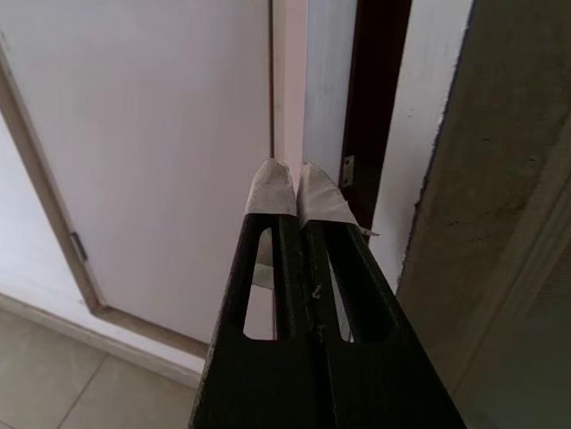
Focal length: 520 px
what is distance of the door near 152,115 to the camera 83.8 cm
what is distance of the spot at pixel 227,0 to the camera 64.8 cm
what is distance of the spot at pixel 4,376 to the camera 148.6 cm
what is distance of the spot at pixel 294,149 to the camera 72.8 cm
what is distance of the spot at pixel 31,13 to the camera 77.9 cm
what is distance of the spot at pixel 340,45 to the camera 39.1 cm
